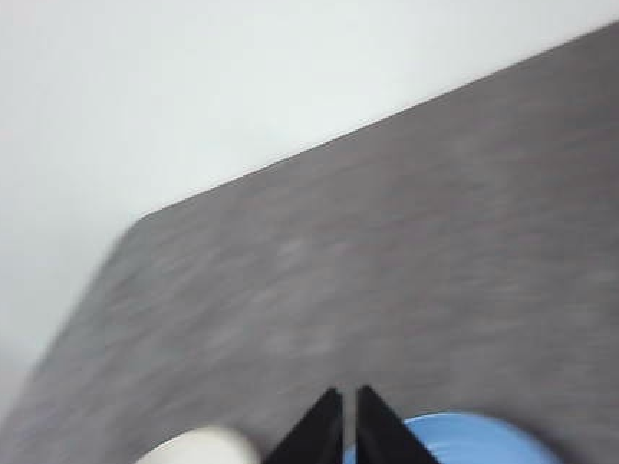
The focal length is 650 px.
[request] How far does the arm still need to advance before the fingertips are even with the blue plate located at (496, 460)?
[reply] about 8.5 in
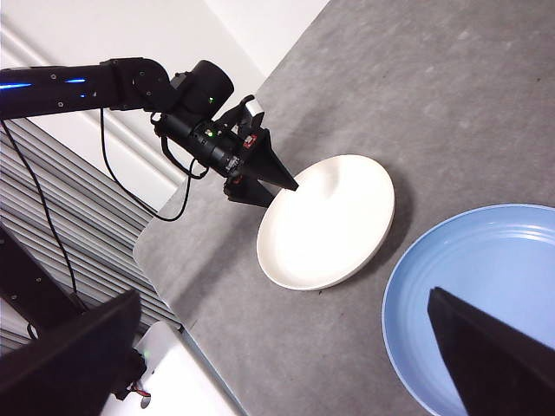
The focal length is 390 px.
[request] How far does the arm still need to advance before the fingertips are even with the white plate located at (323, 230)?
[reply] about 13.8 in
